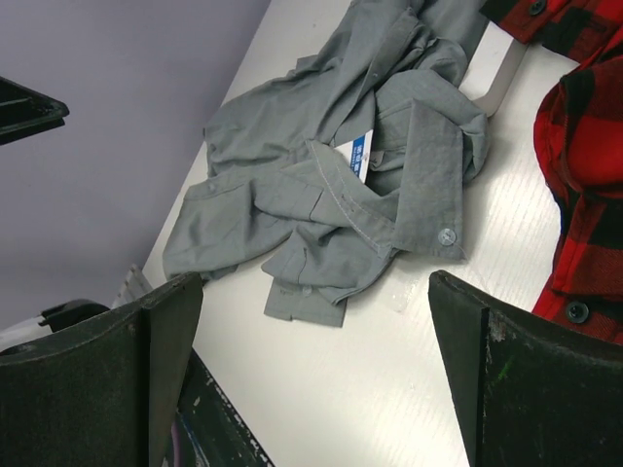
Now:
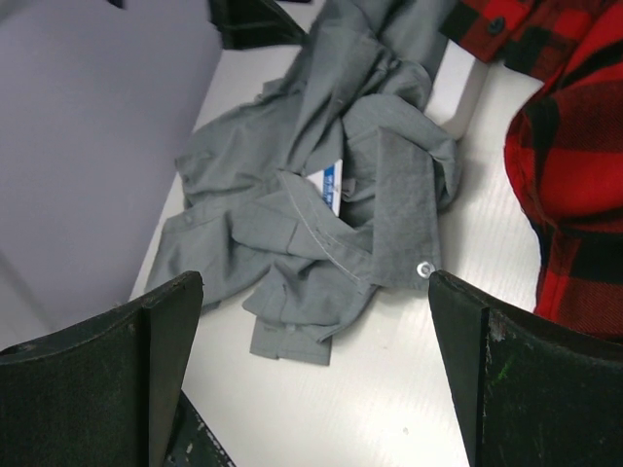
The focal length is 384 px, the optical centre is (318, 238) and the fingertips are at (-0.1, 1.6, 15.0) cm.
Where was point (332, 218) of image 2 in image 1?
[358, 185]
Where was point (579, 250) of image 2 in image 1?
[602, 216]
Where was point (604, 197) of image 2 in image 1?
out of view
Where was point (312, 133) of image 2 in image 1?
[345, 105]
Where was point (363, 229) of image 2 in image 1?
[389, 196]
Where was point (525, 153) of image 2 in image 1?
[555, 129]
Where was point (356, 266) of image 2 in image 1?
[378, 233]
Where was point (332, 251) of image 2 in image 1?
[355, 218]
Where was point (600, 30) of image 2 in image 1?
out of view
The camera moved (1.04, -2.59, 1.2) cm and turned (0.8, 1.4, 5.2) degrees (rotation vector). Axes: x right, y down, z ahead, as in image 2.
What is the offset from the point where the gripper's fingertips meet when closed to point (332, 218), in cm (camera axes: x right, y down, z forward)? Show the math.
In image 1: (358, 185)
Lens distortion: small
Corrected for the turn = (358, 185) rotated by (-0.8, -1.4, -5.2) degrees = (344, 188)
Shift in y = 188 − 218 = -30 px
Pixels from centre = 188 − 238 = -50 px
Depth = (focal length × move down − pixels from centre × move ahead) / shift = (384 × (-2.59) − (-50) × 1.2) / (-30) = (-994.56 − (-60)) / (-30) = -934.56 / (-30) = 31.2 cm
Right of the camera = (x − centre x) × depth / focal length = (332 − 318) × 31.2 / 384 = 1.1 cm
Down from the camera = (y − centre y) × depth / focal length = (218 − 238) × 31.2 / 384 = -1.6 cm
Offset = (right, down, depth) − fingertips = (1.1, -1.6, 31.2) − (-0.1, 1.6, 15.0) = (1.2, -3.2, 16.2) cm
Between the fingers? no
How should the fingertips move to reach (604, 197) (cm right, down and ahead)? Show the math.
In image 1: out of view, so can't triangulate
Depth by eye ≈ 16.6 cm
Right of the camera ≈ 12.6 cm
Down from the camera ≈ -1.8 cm
Offset = (right, down, depth) − fingertips = (12.6, -1.8, 16.6) − (-0.1, 1.6, 15.0) = (12.7, -3.4, 1.6) cm
Between the fingers? no
